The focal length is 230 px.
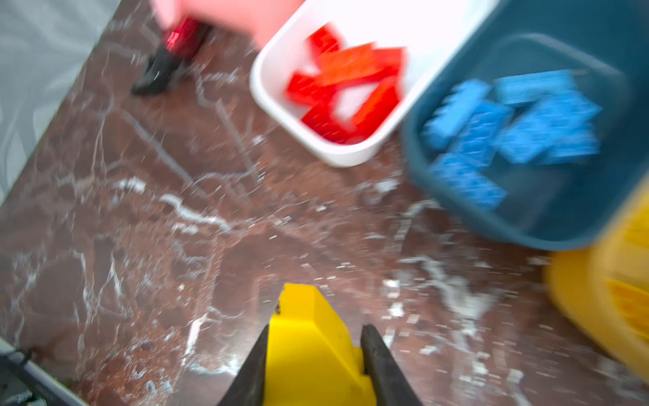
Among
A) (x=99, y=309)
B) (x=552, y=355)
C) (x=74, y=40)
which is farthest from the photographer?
(x=74, y=40)

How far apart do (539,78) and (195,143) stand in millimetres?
417

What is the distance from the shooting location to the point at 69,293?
0.977 ft

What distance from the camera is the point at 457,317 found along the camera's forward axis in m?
0.220

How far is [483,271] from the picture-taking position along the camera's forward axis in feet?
0.738

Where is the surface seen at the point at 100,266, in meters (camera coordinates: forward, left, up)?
(0.299, 0.283, -0.076)

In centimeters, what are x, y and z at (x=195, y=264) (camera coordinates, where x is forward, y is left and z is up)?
(27.7, 14.6, -6.8)

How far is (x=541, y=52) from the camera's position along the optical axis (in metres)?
0.261

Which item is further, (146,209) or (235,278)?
(146,209)

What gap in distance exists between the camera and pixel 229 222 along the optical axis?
0.927 feet

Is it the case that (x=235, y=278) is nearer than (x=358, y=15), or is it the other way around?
(x=235, y=278)

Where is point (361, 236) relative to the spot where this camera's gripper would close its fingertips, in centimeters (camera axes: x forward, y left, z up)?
(15.8, -5.1, 1.7)

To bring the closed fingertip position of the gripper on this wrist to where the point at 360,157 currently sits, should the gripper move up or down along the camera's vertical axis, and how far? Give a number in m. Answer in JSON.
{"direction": "up", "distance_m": 0.096}

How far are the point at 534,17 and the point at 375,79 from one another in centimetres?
18.1

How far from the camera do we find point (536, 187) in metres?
0.232

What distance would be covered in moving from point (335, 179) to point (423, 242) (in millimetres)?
116

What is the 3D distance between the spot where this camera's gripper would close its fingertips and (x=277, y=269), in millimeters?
172

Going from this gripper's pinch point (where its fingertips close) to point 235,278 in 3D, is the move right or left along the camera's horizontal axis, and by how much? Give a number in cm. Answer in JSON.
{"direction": "left", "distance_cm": 9.3}

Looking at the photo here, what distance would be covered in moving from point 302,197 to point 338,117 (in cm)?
10.4

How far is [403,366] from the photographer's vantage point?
21.8 cm

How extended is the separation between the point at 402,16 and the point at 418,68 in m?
0.078

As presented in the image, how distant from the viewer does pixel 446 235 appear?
23.8 cm

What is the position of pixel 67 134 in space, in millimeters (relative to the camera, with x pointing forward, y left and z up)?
(364, 396, 105)

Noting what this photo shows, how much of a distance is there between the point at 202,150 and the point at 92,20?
0.411m

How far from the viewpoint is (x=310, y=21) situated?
266 millimetres

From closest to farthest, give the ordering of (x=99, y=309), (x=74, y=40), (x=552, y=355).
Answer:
(x=552, y=355), (x=99, y=309), (x=74, y=40)

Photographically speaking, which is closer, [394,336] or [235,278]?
[394,336]
